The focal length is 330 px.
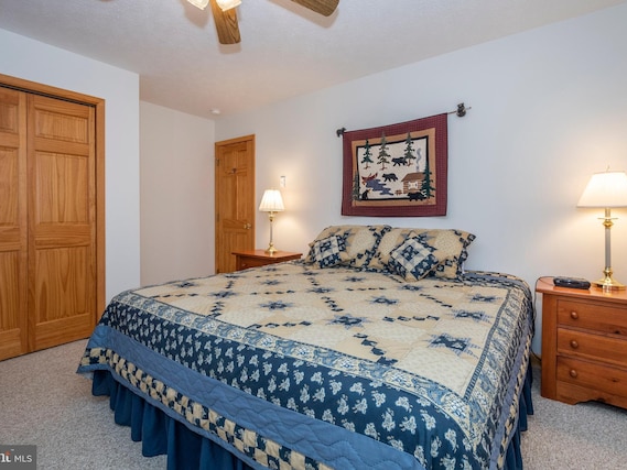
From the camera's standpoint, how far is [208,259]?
192 inches

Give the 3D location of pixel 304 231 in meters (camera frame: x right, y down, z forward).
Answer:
(-0.10, -0.04, 3.82)

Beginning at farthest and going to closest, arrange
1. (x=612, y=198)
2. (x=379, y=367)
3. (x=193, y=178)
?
(x=193, y=178)
(x=612, y=198)
(x=379, y=367)

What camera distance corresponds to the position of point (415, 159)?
2.95 meters

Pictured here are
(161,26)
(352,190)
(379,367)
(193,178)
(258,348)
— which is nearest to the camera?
(379,367)

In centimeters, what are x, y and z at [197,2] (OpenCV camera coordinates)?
(-55, -111, 158)

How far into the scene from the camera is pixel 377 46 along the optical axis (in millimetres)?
2694

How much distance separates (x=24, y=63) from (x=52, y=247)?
1.48 m

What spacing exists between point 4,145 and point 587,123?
14.0 ft

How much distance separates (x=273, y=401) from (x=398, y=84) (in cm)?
294

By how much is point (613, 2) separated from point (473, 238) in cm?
173

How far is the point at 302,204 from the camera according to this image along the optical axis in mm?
3824

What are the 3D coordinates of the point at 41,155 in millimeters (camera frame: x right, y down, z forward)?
(-2265, -660, 2758)

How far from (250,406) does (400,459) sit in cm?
52

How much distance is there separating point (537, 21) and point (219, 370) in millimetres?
2994

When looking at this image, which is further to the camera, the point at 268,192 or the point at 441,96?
the point at 268,192

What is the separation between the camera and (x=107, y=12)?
2.28 metres

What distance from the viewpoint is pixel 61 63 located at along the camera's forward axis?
2806 millimetres

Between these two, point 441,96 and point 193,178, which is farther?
point 193,178

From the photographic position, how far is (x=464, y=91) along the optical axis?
2.75 metres

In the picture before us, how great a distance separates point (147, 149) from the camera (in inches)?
162

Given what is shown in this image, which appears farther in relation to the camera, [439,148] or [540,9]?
[439,148]

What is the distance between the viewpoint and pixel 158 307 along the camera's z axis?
1.61 meters
